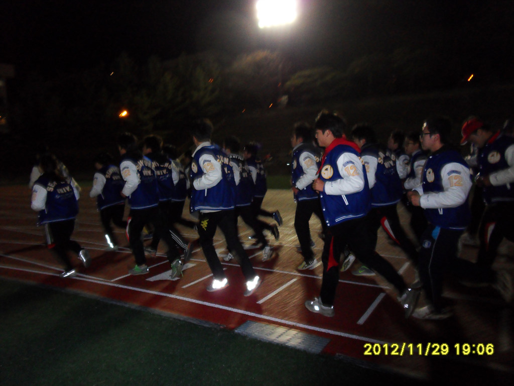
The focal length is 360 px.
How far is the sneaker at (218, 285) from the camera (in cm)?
368.0
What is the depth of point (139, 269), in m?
4.42
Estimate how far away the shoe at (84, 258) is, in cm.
410.0
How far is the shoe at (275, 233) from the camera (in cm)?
540.0
